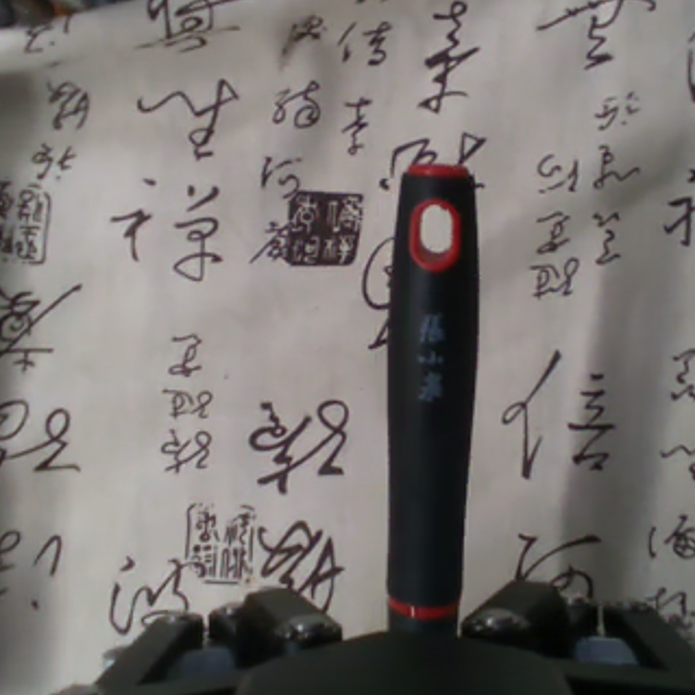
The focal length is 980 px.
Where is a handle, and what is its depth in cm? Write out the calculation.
Location: (434, 327)
Edges: (388, 396), (473, 400)
Size in pixels = √((473 - 388)² + (400 - 396)²) = 85 px
True size ≈ 2.4 cm
Distance from the camera = focal length · true size / size in pixels = 980 · 2.4 / 85 = 27.7 cm
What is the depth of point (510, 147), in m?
0.383
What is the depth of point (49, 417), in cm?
39.6
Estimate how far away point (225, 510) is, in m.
0.395
